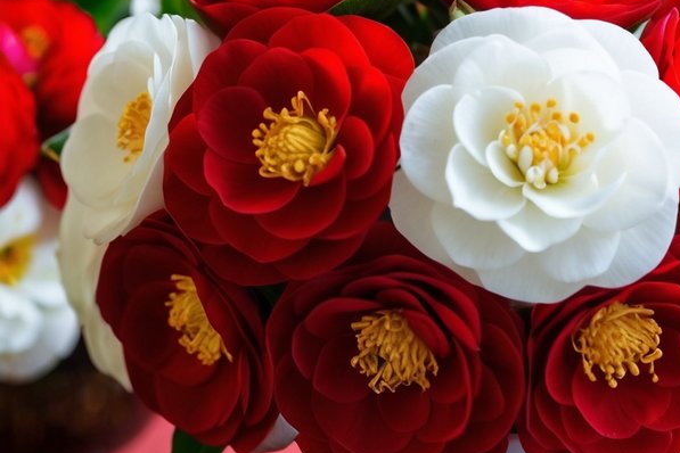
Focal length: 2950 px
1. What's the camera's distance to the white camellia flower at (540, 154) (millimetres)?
905 millimeters
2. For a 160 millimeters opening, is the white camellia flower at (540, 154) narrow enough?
yep
